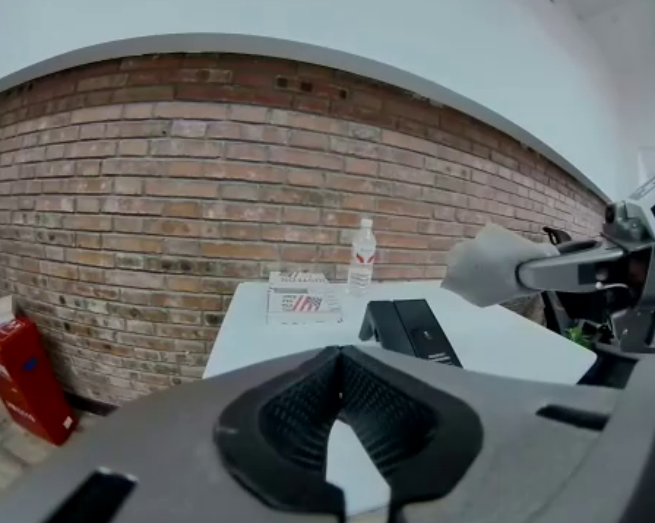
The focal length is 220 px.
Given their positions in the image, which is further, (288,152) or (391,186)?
(391,186)

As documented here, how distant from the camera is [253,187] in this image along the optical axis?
2.010 feet

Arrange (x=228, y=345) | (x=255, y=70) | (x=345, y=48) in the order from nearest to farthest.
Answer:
1. (x=228, y=345)
2. (x=345, y=48)
3. (x=255, y=70)

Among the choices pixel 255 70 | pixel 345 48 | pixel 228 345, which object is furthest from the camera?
pixel 255 70

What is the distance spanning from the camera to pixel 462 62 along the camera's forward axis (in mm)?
497

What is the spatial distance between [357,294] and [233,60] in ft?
2.685

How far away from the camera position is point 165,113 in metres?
0.492

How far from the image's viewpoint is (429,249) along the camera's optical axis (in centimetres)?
80.5

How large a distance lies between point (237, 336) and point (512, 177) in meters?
1.277

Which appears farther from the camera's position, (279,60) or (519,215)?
(519,215)

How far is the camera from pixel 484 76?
0.526 metres

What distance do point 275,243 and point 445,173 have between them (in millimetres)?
677

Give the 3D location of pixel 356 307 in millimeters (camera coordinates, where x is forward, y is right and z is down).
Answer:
(582, 75, 123)

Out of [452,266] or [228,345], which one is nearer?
[452,266]

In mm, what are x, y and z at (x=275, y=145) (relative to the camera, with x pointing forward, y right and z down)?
(594, -157, -343)

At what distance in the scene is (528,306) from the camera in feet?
3.676

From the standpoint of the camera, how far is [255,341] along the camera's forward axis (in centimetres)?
40.0

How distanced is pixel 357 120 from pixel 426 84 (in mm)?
253

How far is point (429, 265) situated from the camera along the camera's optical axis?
0.824 metres

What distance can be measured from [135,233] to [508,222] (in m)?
1.524

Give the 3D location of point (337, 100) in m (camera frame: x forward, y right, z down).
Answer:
(0.592, 0.027, -0.511)

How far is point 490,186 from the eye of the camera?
2.653 ft

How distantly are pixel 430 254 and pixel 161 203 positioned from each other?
0.947 metres
